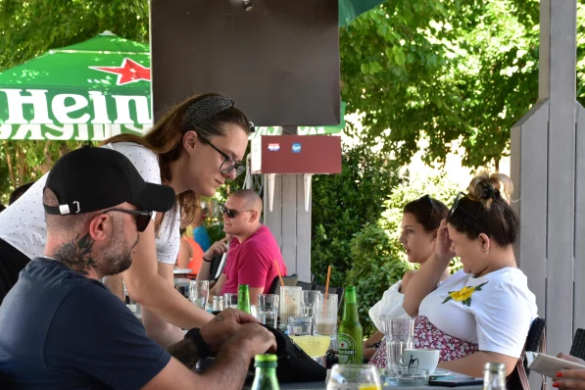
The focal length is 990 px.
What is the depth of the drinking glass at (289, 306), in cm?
552.0
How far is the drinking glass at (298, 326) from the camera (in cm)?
455.9
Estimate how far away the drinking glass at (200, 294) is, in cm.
674.6
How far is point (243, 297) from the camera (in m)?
5.21
